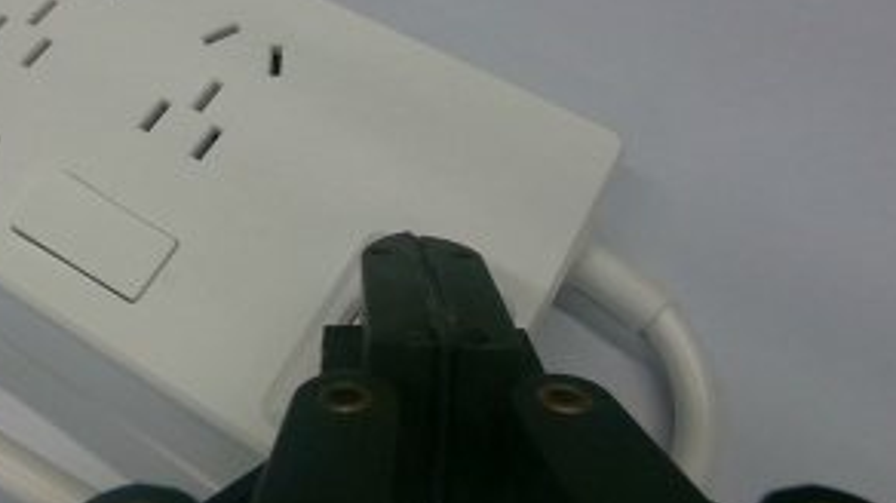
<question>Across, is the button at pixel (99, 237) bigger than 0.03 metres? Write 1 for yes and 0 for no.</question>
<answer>0</answer>
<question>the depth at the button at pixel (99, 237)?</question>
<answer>approximately 0.121 metres</answer>
